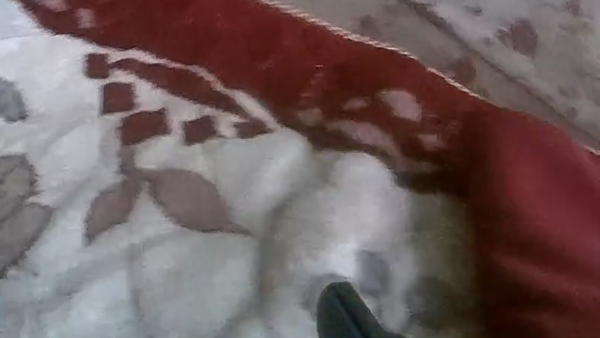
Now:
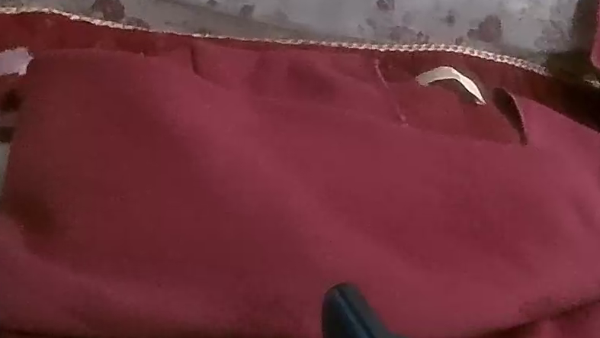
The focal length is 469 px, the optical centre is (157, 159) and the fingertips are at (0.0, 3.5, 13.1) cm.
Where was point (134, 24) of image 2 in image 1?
[482, 95]
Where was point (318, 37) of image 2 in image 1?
out of view
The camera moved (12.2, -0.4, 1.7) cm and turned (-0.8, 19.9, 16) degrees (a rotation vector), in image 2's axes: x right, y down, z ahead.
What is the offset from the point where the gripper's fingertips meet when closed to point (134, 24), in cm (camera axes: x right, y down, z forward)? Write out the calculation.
Match in image 1: (482, 95)
Lens distortion: too large to triangulate
Depth ≈ 32.4 cm
Right of the camera ≈ -1.6 cm
Down from the camera ≈ -9.6 cm
From the fingertips = (right, down, depth) - fingertips = (-1.6, -9.6, 32.4) - (0.0, 3.5, 13.1) = (-1.6, -13.1, 19.3) cm
Between the fingers? no
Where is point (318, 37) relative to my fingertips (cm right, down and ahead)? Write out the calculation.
Match in image 1: out of view, so can't triangulate
Depth ≈ 31.5 cm
Right of the camera ≈ 11.5 cm
Down from the camera ≈ -8.8 cm
From the fingertips = (right, down, depth) - fingertips = (11.5, -8.8, 31.5) - (0.0, 3.5, 13.1) = (11.5, -12.3, 18.4) cm
Between the fingers? no
